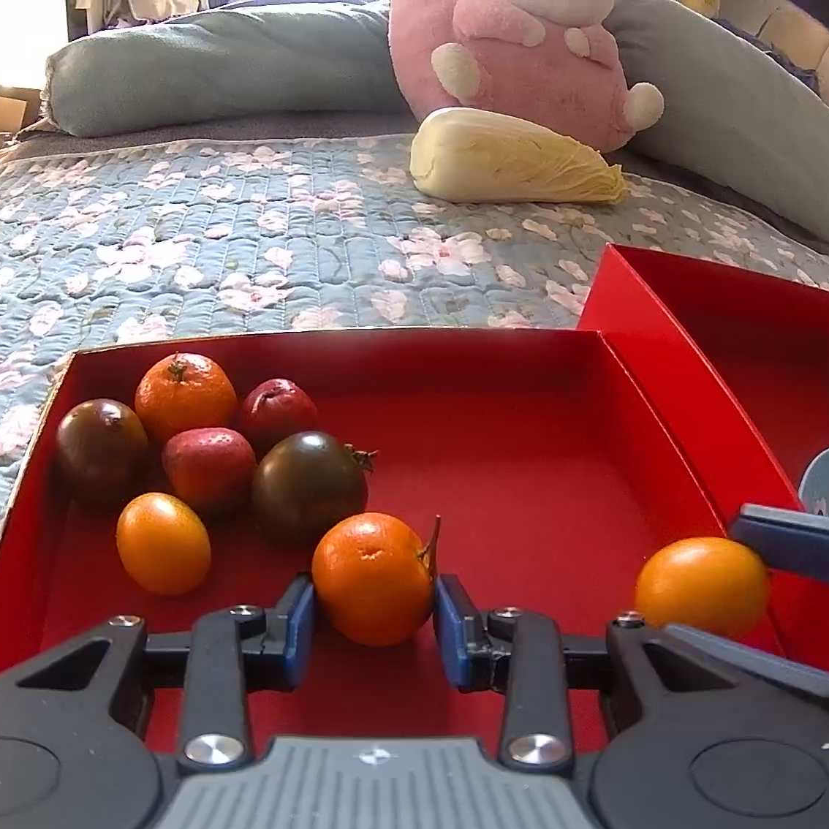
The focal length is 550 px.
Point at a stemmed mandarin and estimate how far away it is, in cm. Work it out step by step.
Position in the image: (372, 577)
Edge pixels: (367, 646), (378, 512)
Size in the image = sqrt((378 - 367)**2 + (646 - 512)**2) = 134 px
Physical size ~ 3.6 cm
Distance from the camera = focal length * physical size / size in the image = 550 * 3.6 / 134 = 14.8 cm
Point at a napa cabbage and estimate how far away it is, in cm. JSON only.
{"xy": [512, 157], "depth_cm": 38.4}
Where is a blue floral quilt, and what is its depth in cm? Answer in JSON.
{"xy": [245, 242], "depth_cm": 33.6}
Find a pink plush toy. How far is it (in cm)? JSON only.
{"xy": [523, 66], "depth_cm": 45.4}
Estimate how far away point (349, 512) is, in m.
0.176
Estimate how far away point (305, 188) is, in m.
0.408
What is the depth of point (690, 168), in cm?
58.8
